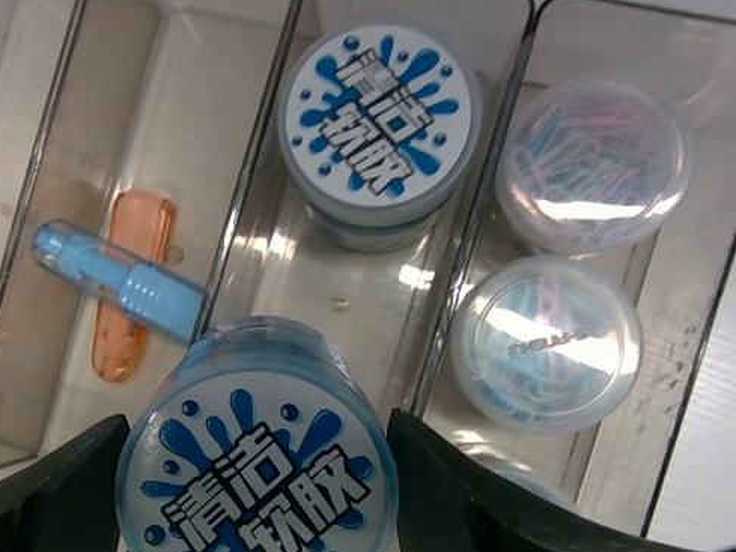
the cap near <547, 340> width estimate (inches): 2.3
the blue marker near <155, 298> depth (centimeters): 24.0
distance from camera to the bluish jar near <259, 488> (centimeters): 11.7
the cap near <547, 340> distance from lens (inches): 7.8
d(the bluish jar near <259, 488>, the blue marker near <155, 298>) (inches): 5.5
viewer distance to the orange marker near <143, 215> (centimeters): 25.7
